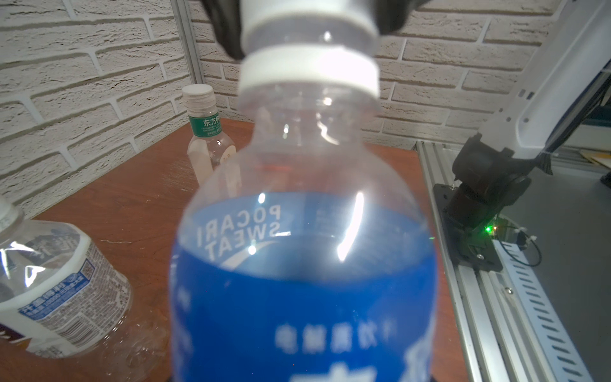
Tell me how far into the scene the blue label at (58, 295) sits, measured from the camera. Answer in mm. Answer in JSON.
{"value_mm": 134}
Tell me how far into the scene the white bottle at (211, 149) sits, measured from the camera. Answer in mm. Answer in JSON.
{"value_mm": 320}
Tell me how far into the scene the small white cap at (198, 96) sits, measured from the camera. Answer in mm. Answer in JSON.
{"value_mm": 278}
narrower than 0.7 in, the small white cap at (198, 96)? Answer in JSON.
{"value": false}
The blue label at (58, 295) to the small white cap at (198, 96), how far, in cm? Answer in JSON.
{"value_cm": 23.2}
